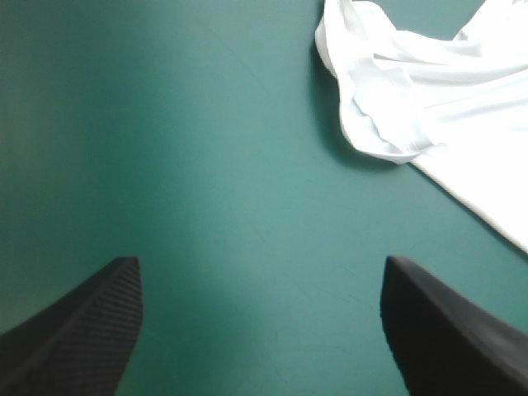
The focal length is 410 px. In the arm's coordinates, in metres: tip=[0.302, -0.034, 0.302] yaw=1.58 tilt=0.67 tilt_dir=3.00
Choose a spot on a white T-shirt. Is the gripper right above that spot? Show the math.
White T-shirt: at (440, 105)
Going straight down, the gripper lands at: (232, 297)
Gap right in the image ≈ 0.207 m
Gap up in the image ≈ 0.177 m
Image right, in the arm's axes = (cos(yaw), sin(yaw)) = (cos(1.58), sin(1.58)) = (-0.009, 1.000)
Image up, in the arm's axes = (-sin(yaw), cos(yaw)) = (-1.000, -0.009)
Move = gap right × image right + gap up × image up = 0.207 × (-0.009, 1.000) + 0.177 × (-1.000, -0.009) = (-0.179, 0.205) m
New position = tip + move = (0.302, -0.034) + (-0.179, 0.205) = (0.123, 0.171) m
Length of the move = √((-0.179)² + 0.205²) = 0.272 m
Lined up (within 0.02 m)? 0.272 ≥ 0.02, so no
